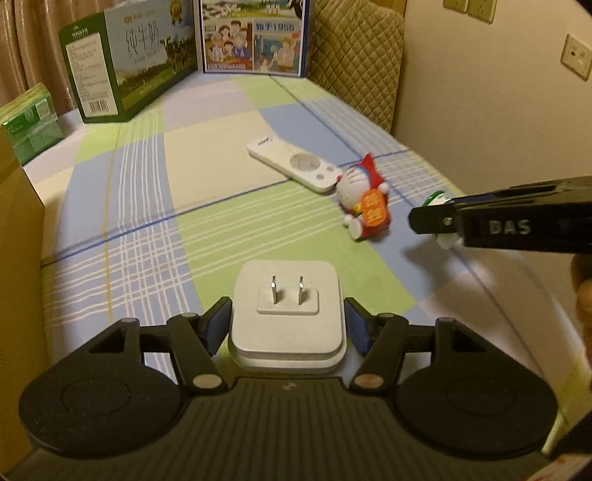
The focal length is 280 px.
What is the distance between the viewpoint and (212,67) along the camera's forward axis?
0.502 meters

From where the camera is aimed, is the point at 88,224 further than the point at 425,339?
Yes

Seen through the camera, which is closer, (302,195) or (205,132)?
(302,195)

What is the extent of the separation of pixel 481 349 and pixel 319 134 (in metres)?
0.331

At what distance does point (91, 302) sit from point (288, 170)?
0.738ft

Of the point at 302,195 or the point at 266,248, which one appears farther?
the point at 302,195

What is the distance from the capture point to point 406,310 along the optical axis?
0.192 m

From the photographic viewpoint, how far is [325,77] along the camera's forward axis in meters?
0.616

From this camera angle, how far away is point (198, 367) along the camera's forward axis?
65 mm

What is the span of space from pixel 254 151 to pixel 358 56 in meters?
0.549

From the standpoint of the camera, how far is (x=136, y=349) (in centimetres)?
6.9

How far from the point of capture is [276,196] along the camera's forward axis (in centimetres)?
26.7

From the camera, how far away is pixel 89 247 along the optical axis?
0.707 ft

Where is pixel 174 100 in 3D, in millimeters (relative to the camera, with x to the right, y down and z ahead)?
(-205, -242, 423)

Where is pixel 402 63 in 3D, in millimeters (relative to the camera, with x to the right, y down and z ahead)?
(378, -573, 737)

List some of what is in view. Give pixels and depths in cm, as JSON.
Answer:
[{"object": "white plug adapter", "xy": [286, 315], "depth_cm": 12.8}, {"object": "red Doraemon toy", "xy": [365, 201], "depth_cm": 21.9}, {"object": "plaid cloth", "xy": [147, 184], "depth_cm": 27.4}, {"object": "white remote", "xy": [292, 164], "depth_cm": 27.8}]

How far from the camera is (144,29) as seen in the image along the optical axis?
318 mm

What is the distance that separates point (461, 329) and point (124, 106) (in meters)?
0.489
